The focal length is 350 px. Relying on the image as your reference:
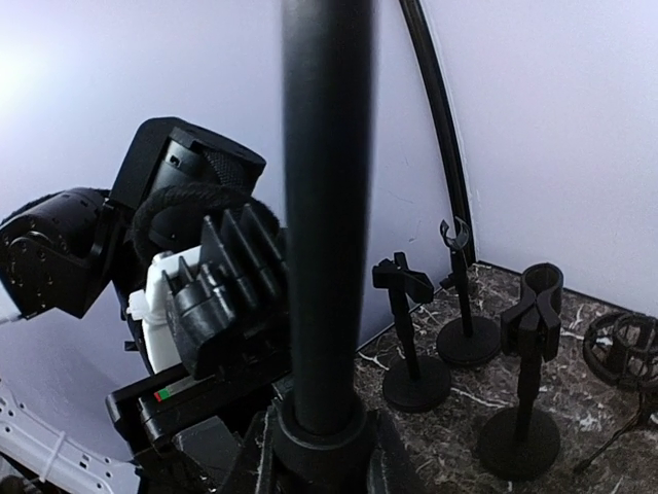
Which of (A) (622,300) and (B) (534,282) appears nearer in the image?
(B) (534,282)

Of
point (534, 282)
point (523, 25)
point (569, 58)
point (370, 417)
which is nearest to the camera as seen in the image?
point (370, 417)

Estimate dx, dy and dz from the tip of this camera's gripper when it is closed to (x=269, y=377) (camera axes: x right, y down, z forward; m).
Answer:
(-0.020, -0.001, 0.039)

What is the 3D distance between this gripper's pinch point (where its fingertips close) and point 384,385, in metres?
0.46

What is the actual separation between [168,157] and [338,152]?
0.481 feet

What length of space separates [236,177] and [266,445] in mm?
126

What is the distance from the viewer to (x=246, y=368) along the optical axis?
0.13 m

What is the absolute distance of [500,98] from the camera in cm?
54.2

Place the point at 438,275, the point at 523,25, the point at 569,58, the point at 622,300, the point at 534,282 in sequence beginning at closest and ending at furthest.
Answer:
the point at 534,282, the point at 569,58, the point at 523,25, the point at 622,300, the point at 438,275

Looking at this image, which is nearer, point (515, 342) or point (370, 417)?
point (370, 417)

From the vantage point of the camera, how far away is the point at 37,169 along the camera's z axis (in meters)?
0.37

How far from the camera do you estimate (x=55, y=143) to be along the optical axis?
372 millimetres

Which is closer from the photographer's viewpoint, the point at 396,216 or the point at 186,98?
the point at 186,98

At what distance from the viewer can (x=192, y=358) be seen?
2.96 inches

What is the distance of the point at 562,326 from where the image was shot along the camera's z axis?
1.603 feet

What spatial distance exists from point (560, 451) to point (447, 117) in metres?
0.62

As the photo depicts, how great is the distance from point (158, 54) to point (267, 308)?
0.49 metres

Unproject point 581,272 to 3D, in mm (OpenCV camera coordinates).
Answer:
(496, 46, 539)

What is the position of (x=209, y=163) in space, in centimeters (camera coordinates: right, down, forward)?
(-5.2, -4.0, 15.7)

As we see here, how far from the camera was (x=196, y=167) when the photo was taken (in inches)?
6.16

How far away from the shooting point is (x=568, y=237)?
1.774ft

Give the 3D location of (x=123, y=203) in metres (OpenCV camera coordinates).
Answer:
(-0.102, -0.023, 0.164)

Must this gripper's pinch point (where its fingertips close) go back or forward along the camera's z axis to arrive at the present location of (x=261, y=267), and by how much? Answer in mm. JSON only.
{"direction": "back", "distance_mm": 23}

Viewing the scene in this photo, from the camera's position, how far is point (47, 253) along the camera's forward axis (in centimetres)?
14.6

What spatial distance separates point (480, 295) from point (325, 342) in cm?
67.6

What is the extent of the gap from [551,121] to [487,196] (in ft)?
0.75

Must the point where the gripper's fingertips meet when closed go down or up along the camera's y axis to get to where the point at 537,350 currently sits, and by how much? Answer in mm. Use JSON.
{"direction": "down", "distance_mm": 35}
